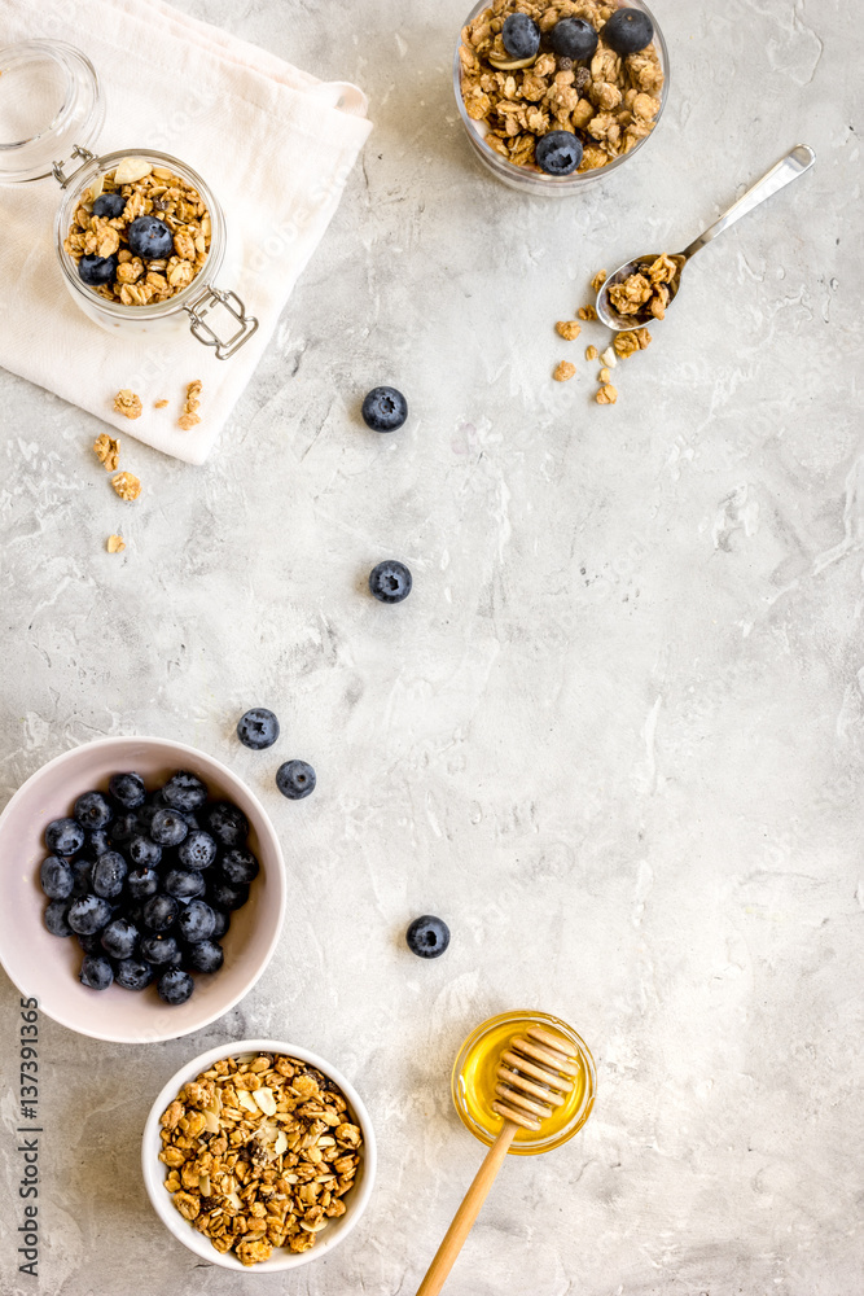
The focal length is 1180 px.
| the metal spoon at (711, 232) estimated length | 11.1 cm |
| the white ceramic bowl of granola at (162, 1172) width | 8.8 cm |
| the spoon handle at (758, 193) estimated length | 6.9 cm |
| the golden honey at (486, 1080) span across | 5.7 cm |
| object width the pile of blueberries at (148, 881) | 8.8 cm |
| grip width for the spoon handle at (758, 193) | 0.8 cm |
